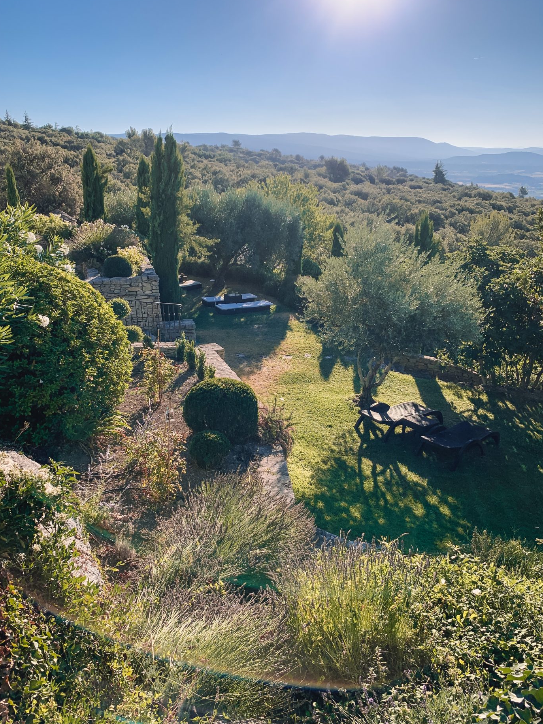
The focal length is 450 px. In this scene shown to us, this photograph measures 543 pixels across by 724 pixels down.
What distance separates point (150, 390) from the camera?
784 cm

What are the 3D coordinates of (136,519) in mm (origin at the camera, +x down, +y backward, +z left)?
(1769, -5076, 1517)

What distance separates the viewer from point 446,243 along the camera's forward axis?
29.7 metres

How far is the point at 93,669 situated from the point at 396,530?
16.1 feet

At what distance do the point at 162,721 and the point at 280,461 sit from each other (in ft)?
14.7

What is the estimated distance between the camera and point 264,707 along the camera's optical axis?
2.90 m

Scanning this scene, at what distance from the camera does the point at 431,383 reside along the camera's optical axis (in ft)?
40.8

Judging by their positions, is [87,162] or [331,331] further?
[87,162]

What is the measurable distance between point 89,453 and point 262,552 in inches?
105

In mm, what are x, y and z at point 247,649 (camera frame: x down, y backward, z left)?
(1983, -3122, 163)

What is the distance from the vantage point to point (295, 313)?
17462 millimetres

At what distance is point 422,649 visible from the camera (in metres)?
3.09

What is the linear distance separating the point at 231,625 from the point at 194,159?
187ft

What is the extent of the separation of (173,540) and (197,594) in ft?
2.26

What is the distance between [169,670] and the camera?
2.81m

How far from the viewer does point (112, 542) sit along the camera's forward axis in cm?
453

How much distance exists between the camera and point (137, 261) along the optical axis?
43.9 feet

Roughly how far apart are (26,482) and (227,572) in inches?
74.8

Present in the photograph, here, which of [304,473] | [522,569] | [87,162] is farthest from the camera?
[87,162]

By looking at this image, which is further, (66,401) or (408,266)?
(408,266)

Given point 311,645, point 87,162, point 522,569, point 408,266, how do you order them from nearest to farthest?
1. point 311,645
2. point 522,569
3. point 408,266
4. point 87,162

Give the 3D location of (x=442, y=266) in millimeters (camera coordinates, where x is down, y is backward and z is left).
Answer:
(-2055, -9757, -3683)

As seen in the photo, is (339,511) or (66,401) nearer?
(66,401)
